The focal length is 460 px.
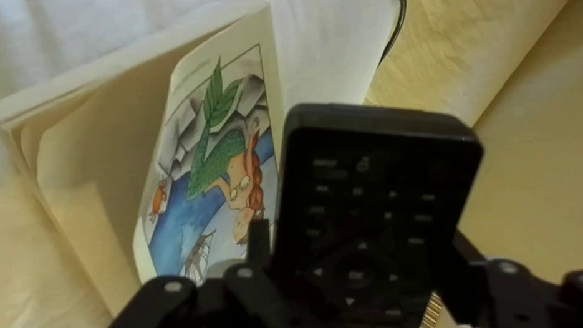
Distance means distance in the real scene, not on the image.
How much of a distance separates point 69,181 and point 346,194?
107 millimetres

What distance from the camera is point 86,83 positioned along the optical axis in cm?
16.4

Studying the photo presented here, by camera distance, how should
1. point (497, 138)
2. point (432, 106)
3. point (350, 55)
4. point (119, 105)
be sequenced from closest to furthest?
1. point (119, 105)
2. point (350, 55)
3. point (432, 106)
4. point (497, 138)

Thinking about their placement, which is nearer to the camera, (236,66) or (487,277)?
(487,277)

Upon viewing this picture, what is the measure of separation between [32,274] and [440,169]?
6.98 inches

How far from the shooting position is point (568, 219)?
1.062m

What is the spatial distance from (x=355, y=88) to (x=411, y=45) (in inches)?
18.66

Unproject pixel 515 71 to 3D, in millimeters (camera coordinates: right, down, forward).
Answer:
(590, -244, 1256)

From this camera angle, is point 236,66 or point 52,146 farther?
point 236,66

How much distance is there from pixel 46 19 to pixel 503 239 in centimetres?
113.0

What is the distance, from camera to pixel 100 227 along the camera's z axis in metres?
0.187

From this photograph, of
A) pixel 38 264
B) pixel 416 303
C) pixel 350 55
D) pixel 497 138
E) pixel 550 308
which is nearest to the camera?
pixel 550 308

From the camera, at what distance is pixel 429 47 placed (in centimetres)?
82.6

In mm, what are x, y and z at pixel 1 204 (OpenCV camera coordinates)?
(-117, 16, 179)

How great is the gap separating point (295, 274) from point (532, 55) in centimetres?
132.2

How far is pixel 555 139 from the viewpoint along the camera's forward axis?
1.140m

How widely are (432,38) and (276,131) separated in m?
0.649

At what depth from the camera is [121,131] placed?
0.179 metres

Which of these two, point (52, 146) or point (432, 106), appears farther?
point (432, 106)

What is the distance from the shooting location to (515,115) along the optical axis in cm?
120.6

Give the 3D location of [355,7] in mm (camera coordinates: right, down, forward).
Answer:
(43, -105, 314)

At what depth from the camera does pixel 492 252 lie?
1.109 m

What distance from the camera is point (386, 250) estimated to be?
0.465 ft
